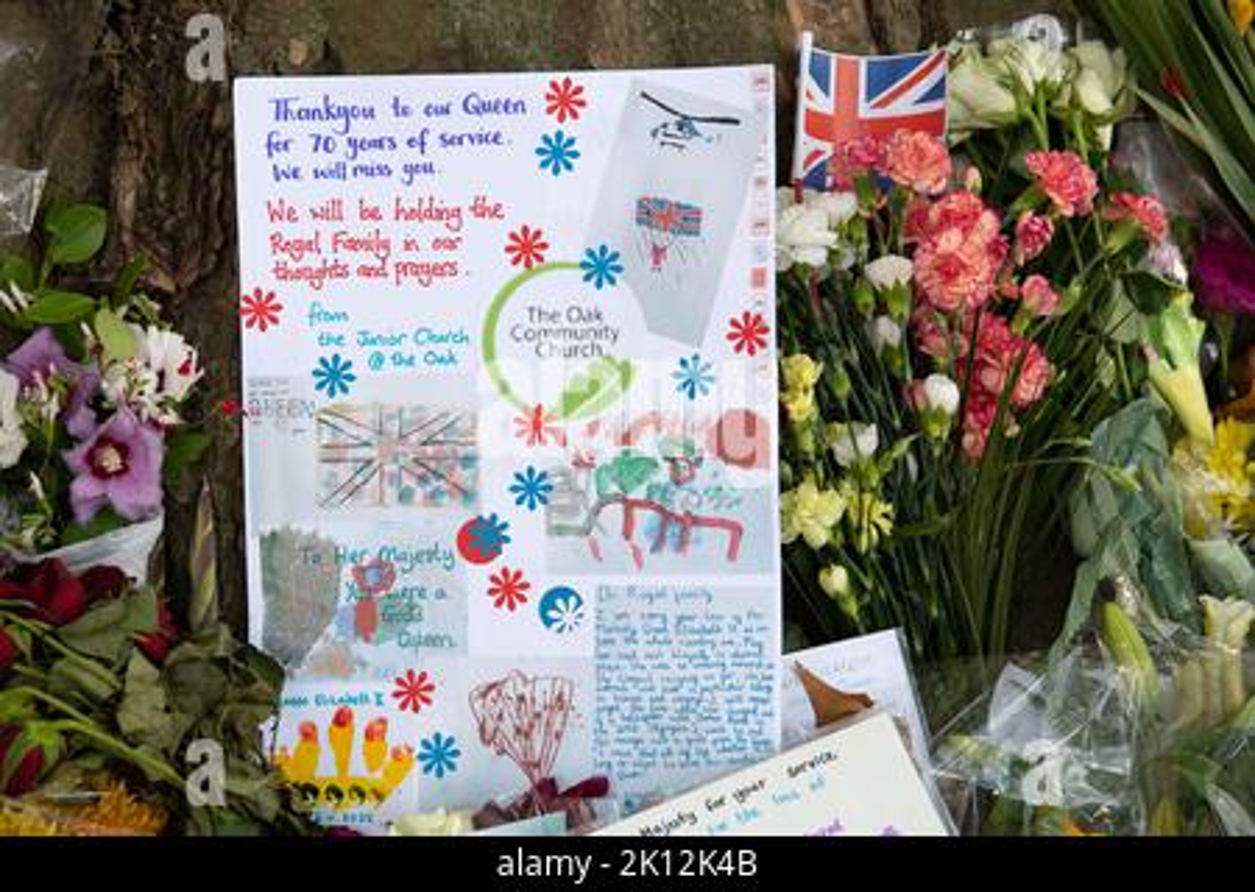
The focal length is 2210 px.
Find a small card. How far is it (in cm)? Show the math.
Position in the image: (807, 793)
Edge pixels: (598, 834), (921, 779)
Apparent size = sqrt((921 - 598)**2 + (834 - 779)**2) = 328 px
Physical size ~ 18.0 cm
Distance from the camera = focal length * physical size / apparent size = 2210 * 18.0 / 328 = 121.3 cm
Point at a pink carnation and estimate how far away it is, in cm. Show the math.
Position in the image: (957, 268)
Edge pixels: (924, 296), (988, 241)
Apparent size = sqrt((988 - 924)**2 + (296 - 241)**2) = 84 px
Physical size ~ 4.6 cm
Distance from the camera = focal length * physical size / apparent size = 2210 * 4.6 / 84 = 121.0 cm
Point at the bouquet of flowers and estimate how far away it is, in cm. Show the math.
Position in the image: (963, 347)
Edge pixels: (879, 625), (1058, 51)
Apparent size = sqrt((1058 - 879)**2 + (625 - 51)**2) = 601 px
Physical size ~ 33.8 cm
Distance from the camera = focal length * physical size / apparent size = 2210 * 33.8 / 601 = 124.3 cm
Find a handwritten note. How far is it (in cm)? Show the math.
Position in the image: (514, 425)
Edge pixels: (497, 79), (525, 787)
Apparent size = sqrt((525 - 497)**2 + (787 - 79)**2) = 709 px
Physical size ~ 40.2 cm
Distance from the camera = focal length * physical size / apparent size = 2210 * 40.2 / 709 = 125.3 cm
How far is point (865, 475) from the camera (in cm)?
121.8
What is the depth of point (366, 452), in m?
1.256
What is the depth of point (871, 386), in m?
1.246
